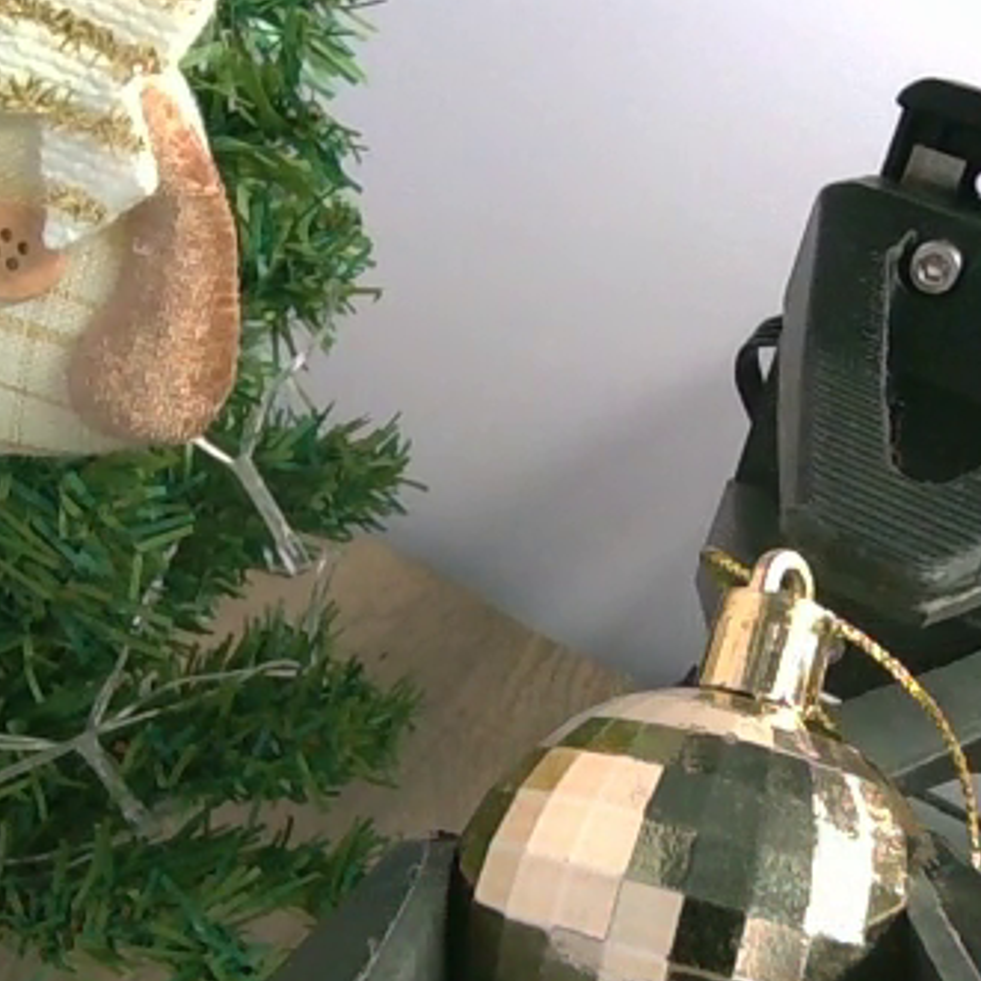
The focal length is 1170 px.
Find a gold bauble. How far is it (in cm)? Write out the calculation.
Location: (683, 940)
Opposite edges: (460, 866), (911, 866)
Size in the image = 911 − 460 = 451 px
Real size ≈ 3.1 cm
Distance from the camera = focal length × real size ÷ size in the image = 1170 × 3.1 ÷ 451 = 8.0 cm
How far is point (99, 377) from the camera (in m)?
0.183
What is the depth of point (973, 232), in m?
0.162
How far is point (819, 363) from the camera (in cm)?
13.8
